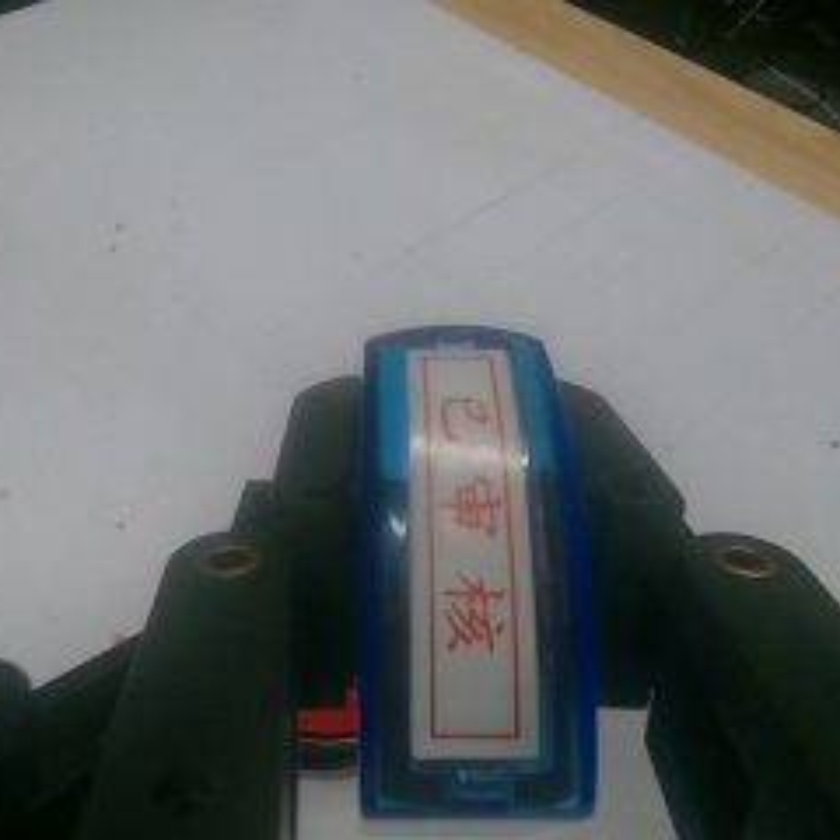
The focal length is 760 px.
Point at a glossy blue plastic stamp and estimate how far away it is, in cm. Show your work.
Pixel: (477, 621)
Opposite edges: (365, 572), (586, 572)
Size in pixels = 586 - 365 = 221 px
Actual size ~ 2.3 cm
Distance from the camera = focal length * actual size / size in pixels = 760 * 2.3 / 221 = 7.9 cm
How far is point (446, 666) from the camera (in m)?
0.075
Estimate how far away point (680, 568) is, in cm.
7.1
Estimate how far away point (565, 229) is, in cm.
30.3
